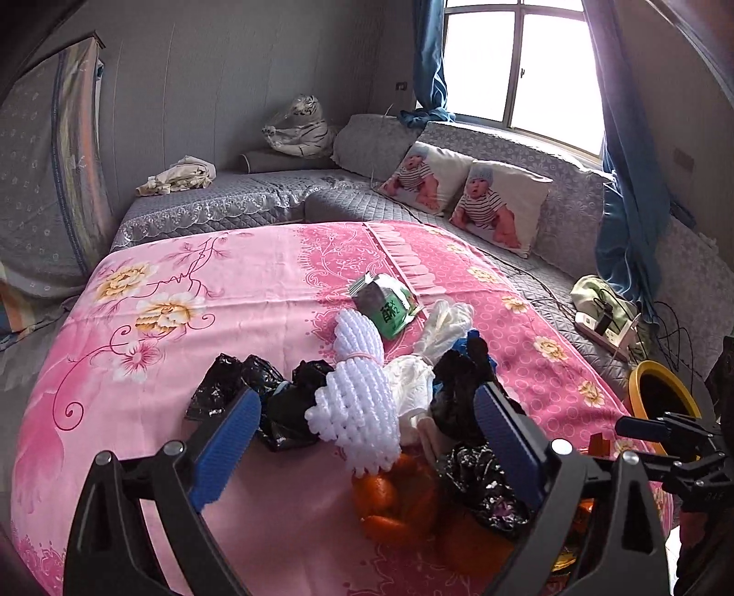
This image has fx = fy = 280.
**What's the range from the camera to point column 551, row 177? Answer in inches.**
38.0 inches

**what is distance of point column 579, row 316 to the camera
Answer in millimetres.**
604 millimetres

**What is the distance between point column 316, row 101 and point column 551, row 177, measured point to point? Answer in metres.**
1.652 metres

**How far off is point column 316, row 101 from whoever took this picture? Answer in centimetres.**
161.2 centimetres

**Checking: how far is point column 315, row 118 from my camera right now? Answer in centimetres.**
174.7 centimetres

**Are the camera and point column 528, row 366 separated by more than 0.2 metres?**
Yes

